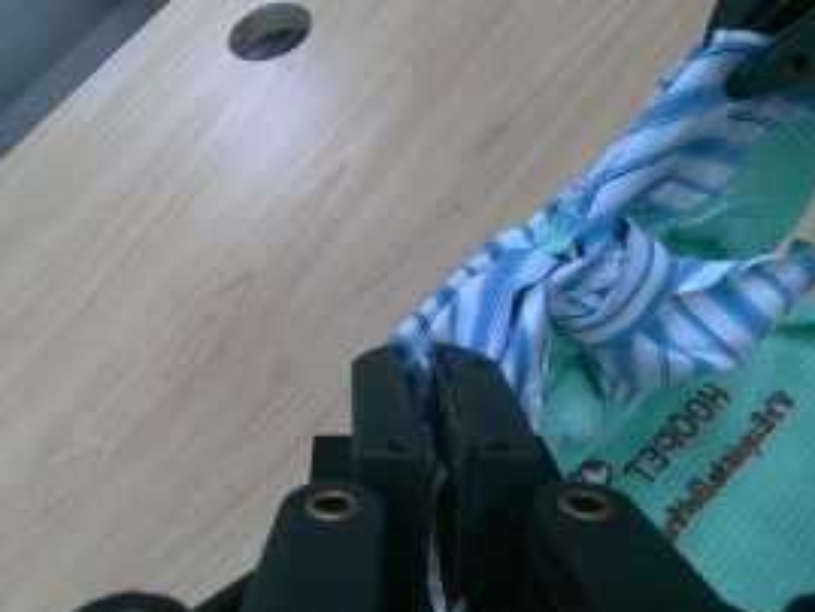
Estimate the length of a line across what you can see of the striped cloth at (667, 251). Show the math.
Actual size ≈ 4.4 cm
Edges: (591, 170), (755, 344)
Size in the image = √((755 - 591)² + (344 - 170)²) = 239 px
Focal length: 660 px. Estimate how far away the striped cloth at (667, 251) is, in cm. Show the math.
Distance from the camera = focal length · actual size / size in the image = 660 · 4.4 / 239 = 12.2 cm
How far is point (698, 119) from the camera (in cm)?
11.8
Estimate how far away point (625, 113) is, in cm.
29.1
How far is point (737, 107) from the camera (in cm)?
12.4
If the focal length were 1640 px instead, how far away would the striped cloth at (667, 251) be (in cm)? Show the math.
Distance from the camera = focal length · actual size / size in the image = 1640 · 4.4 / 239 = 30.2 cm
